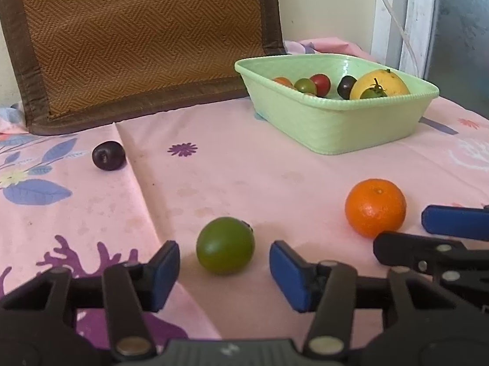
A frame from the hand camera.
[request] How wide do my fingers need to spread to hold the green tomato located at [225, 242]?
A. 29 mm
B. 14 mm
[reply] A. 29 mm
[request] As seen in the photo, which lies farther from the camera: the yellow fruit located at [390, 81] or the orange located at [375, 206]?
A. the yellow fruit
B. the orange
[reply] A. the yellow fruit
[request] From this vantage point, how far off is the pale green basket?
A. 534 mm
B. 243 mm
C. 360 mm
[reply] B. 243 mm
